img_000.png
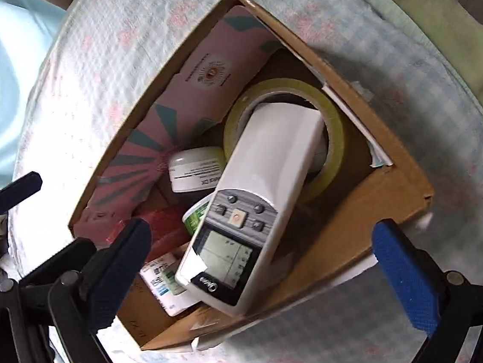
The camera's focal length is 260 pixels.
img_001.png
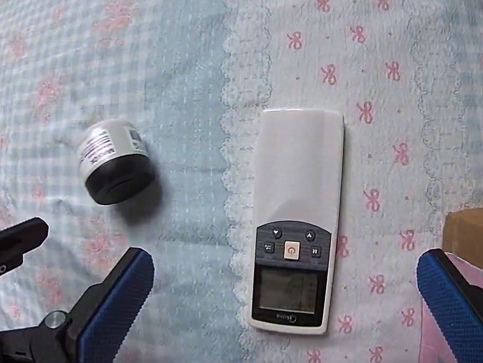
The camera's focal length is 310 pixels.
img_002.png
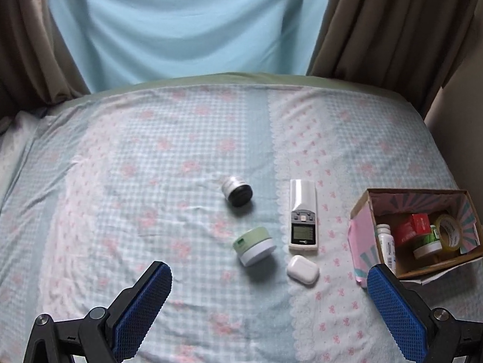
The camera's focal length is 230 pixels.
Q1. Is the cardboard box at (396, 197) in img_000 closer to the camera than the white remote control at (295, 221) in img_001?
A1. Yes.

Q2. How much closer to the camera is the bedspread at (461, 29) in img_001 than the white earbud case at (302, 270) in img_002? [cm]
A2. 23.3 cm.

